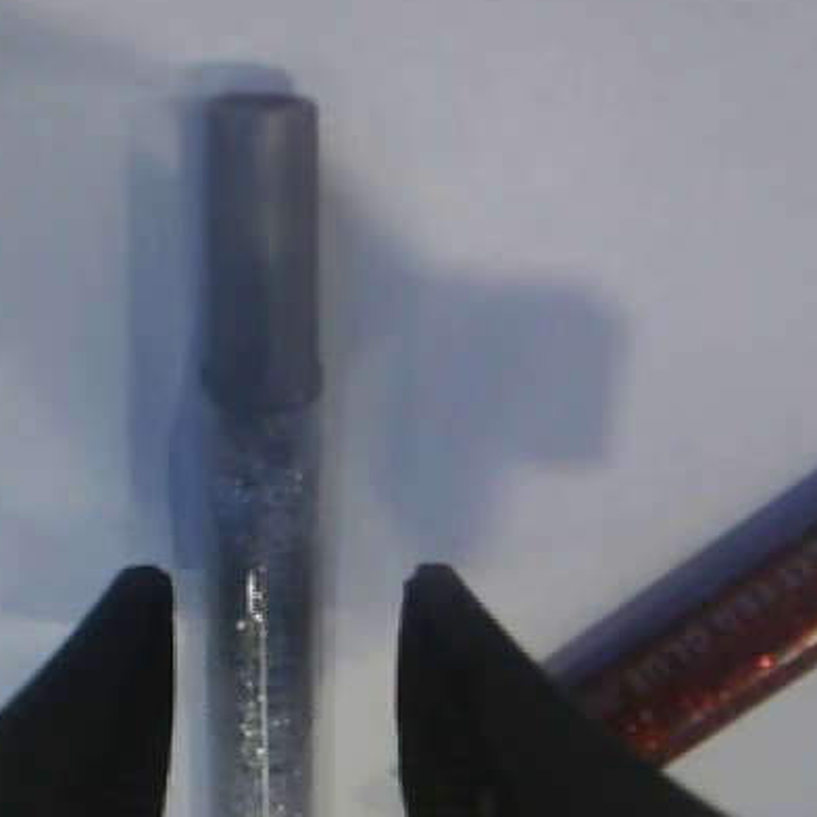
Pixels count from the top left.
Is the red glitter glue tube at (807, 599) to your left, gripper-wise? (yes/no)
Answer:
No
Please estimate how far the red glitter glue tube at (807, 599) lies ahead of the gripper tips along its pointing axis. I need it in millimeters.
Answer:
7
